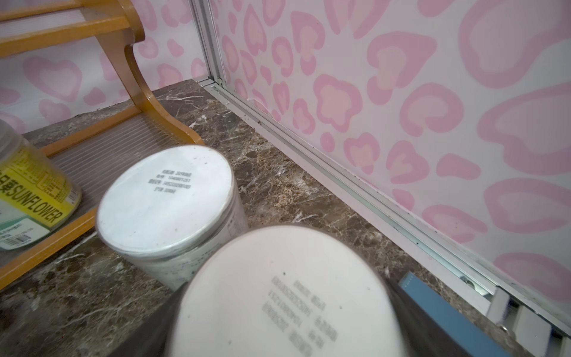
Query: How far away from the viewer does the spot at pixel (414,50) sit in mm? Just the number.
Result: 209
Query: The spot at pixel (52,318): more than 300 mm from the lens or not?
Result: No
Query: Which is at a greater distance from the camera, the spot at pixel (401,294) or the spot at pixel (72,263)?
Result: spot at pixel (72,263)
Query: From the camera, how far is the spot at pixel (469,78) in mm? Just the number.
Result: 187
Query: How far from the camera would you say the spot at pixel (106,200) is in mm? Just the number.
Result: 131
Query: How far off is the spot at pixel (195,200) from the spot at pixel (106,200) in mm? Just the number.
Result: 60
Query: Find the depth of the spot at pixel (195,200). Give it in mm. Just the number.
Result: 129
